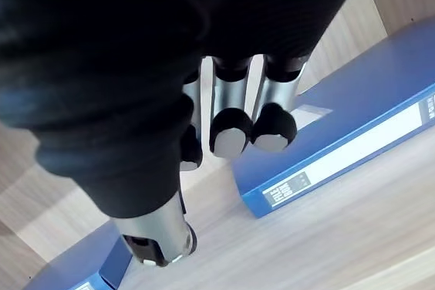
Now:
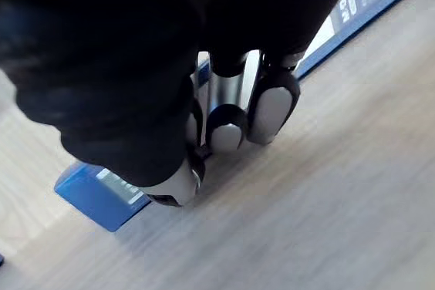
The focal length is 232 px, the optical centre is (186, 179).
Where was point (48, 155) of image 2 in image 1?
hidden
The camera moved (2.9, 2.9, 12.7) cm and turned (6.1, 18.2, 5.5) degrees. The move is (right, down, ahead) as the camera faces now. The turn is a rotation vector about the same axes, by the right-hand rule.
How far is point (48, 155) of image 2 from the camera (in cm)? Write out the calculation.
In image 1: hidden, so can't triangulate
Depth by eye ≈ 32.5 cm
